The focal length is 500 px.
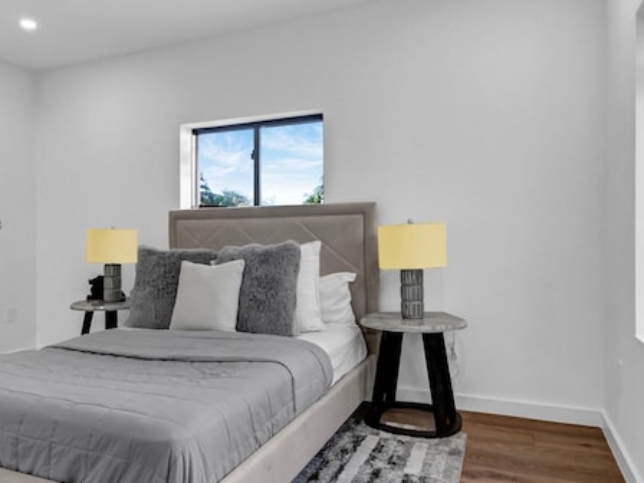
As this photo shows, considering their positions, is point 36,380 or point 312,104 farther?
point 312,104

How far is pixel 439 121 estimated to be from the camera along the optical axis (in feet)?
11.0

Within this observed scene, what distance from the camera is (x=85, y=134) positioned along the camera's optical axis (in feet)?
14.5

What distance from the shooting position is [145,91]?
4196 mm

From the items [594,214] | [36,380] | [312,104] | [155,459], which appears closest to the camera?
[155,459]

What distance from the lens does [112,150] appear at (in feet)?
14.2

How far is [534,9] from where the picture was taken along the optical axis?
318 centimetres

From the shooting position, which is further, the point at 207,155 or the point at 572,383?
the point at 207,155

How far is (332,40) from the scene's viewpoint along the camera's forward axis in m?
3.59

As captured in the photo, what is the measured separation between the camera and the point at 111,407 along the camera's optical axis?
162cm

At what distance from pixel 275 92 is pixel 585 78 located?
2.04 meters

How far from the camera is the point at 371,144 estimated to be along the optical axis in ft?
11.5

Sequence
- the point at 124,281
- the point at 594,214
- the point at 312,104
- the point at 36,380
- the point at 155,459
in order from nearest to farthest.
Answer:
the point at 155,459 → the point at 36,380 → the point at 594,214 → the point at 312,104 → the point at 124,281

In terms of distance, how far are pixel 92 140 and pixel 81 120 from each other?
0.23 m

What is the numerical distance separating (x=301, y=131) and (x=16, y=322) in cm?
316

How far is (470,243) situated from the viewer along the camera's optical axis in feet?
10.9

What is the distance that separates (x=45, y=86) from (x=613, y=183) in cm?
472

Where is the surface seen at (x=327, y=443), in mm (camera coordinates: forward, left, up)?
(2711, -20, -1077)

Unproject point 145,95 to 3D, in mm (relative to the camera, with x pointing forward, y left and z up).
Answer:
(4197, 1542, 1277)

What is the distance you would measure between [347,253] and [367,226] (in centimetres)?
24

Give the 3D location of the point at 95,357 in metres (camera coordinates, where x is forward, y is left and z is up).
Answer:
(2.34, 1.10, -0.56)

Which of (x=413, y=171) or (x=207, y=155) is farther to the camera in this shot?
(x=207, y=155)

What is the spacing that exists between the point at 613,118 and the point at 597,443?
174cm
